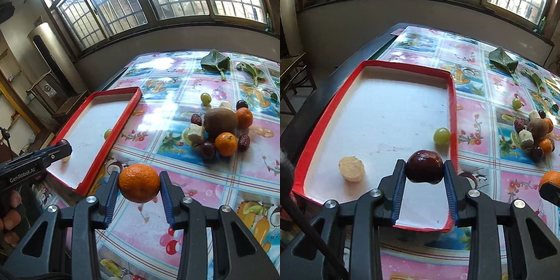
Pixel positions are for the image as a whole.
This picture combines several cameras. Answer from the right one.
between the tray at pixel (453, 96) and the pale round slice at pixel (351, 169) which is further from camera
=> the tray
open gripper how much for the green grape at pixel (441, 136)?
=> 25mm
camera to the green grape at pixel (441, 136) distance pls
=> 218mm
